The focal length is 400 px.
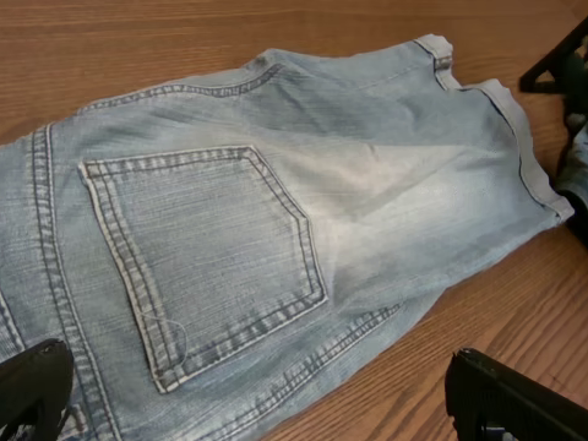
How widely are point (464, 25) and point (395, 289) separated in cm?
47.8

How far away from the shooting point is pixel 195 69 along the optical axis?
351 millimetres

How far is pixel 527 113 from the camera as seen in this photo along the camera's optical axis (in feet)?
1.809

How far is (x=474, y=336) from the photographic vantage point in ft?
1.118

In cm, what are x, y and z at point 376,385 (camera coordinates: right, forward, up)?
(5.8, 28.4, -11.6)

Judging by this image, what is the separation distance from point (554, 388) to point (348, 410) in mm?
201

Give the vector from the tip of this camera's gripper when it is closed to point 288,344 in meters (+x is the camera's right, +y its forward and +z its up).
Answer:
(0.005, 0.165, -0.047)

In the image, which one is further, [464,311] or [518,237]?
[518,237]

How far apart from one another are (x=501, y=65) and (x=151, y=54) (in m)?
0.492

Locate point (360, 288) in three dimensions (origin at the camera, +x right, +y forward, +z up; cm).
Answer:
(4.9, 30.1, -5.1)

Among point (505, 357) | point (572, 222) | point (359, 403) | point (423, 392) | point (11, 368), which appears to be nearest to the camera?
point (11, 368)

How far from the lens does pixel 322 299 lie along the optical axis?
0.921 ft

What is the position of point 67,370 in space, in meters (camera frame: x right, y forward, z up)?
(-0.054, 0.091, -0.036)

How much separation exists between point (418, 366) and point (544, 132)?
0.403m

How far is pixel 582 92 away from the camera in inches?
14.02

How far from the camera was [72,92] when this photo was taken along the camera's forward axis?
0.290 metres

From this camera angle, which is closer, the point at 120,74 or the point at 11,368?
the point at 11,368

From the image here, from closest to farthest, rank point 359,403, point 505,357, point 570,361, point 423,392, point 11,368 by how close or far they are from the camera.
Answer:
point 11,368, point 359,403, point 423,392, point 505,357, point 570,361

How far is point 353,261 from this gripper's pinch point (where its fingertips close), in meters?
0.221

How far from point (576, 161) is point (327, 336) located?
15.52 inches

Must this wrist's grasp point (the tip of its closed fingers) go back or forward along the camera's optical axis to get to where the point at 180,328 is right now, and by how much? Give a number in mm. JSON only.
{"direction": "forward", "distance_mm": 135}

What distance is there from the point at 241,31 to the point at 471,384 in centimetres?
39.6

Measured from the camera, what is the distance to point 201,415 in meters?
0.223

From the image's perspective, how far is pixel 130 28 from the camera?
0.343 m

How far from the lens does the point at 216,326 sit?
0.239m

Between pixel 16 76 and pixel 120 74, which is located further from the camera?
pixel 120 74

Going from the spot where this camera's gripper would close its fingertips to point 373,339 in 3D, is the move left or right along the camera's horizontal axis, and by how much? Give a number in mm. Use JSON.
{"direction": "right", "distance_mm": 66}
